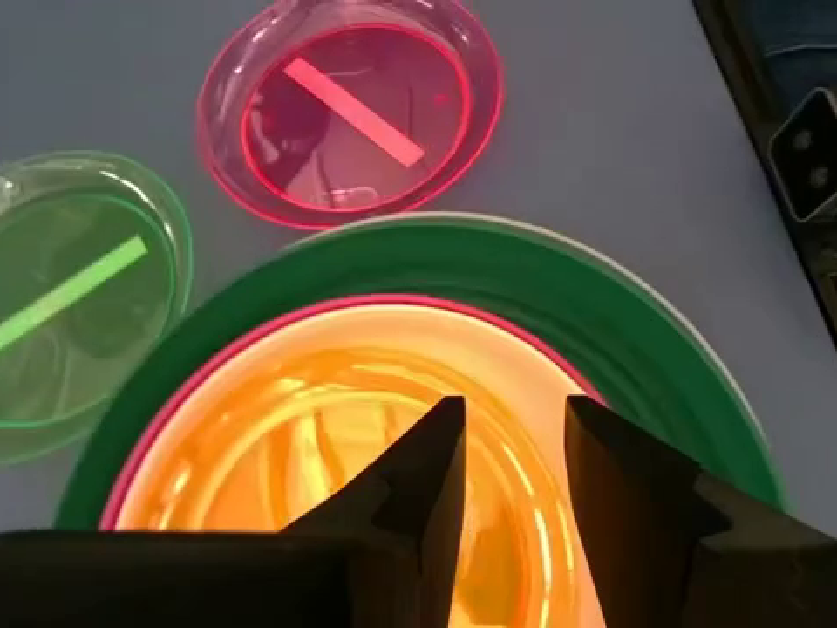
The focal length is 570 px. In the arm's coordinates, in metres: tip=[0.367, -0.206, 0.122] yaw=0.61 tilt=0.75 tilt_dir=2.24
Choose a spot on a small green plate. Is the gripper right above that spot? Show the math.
Small green plate: pixel (37, 314)
Where the gripper would land: (507, 483)
Gap right in the picture ≈ -0.227 m
Gap up in the picture ≈ 0.084 m
Picture right, in the arm's axes = (cos(yaw), sin(yaw)) = (cos(0.61), sin(0.61)) = (0.820, 0.573)
Picture up, in the arm's axes = (-sin(yaw), cos(yaw)) = (-0.573, 0.820)
Move = gap right × picture right + gap up × picture up = -0.227 × (0.820, 0.573) + 0.084 × (-0.573, 0.820) = (-0.234, -0.061) m
Goal = tip + move = (0.367, -0.206) + (-0.234, -0.061) = (0.133, -0.267) m
Length of the move = √((-0.234)² + (-0.061)²) = 0.242 m
Lined up (within 0.02 m)? 0.242 ≥ 0.02, so no
